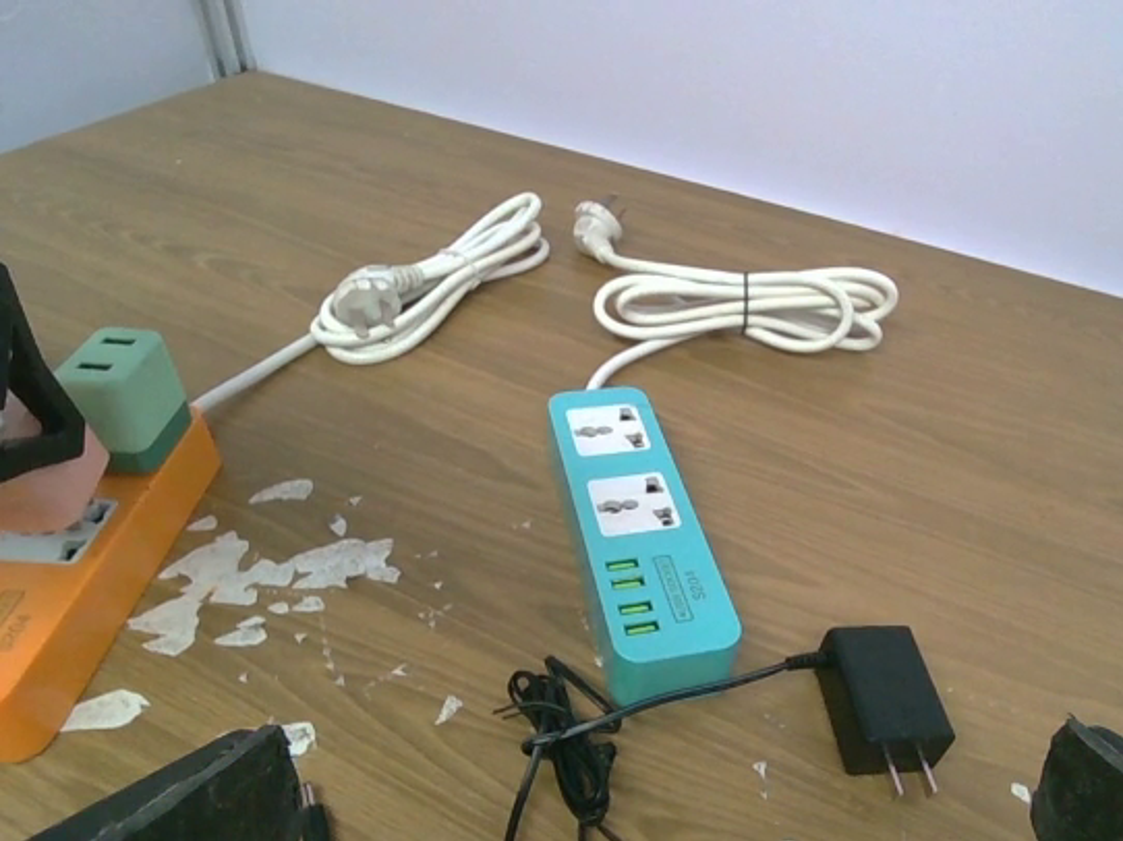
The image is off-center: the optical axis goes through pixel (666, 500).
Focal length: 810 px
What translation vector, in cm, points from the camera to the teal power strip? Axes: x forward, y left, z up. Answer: (29.8, 0.0, -4.5)
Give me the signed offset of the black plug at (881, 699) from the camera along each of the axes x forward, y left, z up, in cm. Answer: (28.7, -7.6, -7.0)
